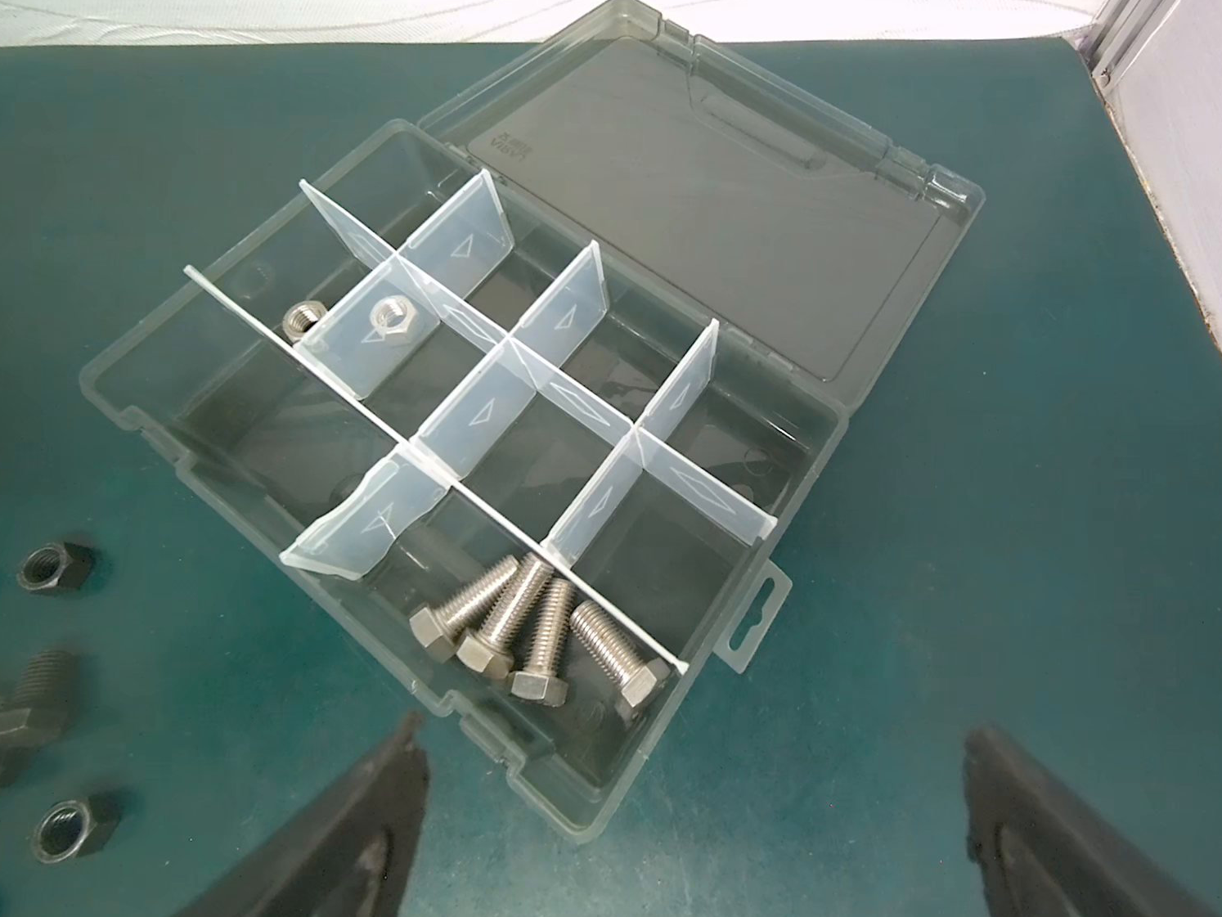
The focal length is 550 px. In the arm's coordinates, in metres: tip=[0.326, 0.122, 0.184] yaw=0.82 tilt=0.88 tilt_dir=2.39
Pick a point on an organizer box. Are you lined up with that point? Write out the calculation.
Organizer box: pixel (545, 800)
Spot straight below the gripper: (683, 726)
Offset right in the image ≈ -0.050 m
Offset up in the image ≈ -0.020 m
Image right, in the arm's axes = (cos(yaw), sin(yaw)) = (cos(0.82), sin(0.82)) = (0.682, 0.731)
Image up, in the arm's axes = (-sin(yaw), cos(yaw)) = (-0.731, 0.682)
Move = offset right · image right + offset up · image up = -0.050 · (0.682, 0.731) + (-0.020) · (-0.731, 0.682) = (-0.019, -0.050) m
Target = tip + move = (0.326, 0.122) + (-0.019, -0.050) = (0.307, 0.072) m
Length of the move = √((-0.019)² + (-0.050)²) = 0.053 m
Lined up (within 0.02 m)? 0.053 ≥ 0.02, so no
